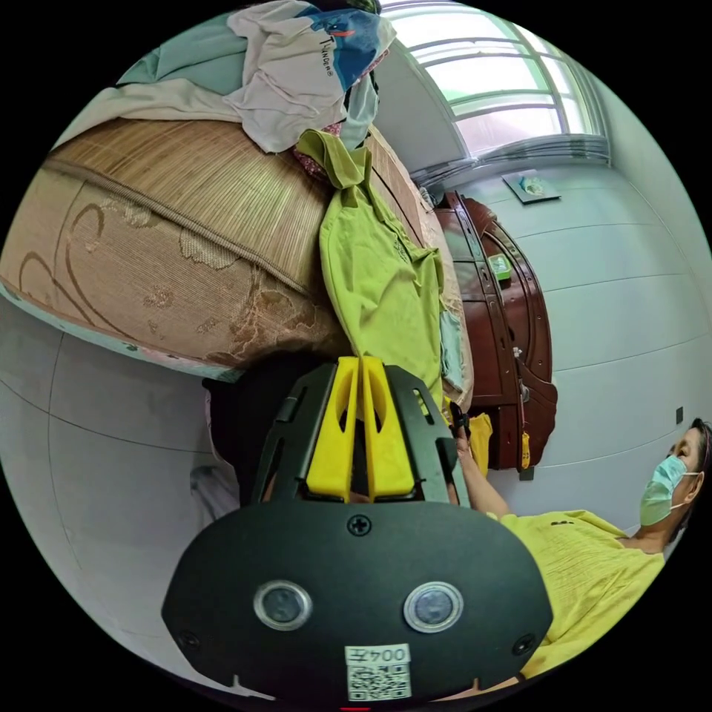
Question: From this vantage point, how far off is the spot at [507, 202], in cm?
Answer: About 191.0 cm from the camera.

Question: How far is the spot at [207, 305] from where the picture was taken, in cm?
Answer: 24.9 cm.

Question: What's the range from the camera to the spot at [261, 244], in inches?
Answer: 11.1 in, roughly.

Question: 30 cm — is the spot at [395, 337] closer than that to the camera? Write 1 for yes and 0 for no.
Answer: 0

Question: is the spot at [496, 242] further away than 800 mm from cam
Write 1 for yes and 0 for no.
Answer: 1

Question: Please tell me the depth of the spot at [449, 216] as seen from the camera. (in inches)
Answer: Estimated at 80.0 in.

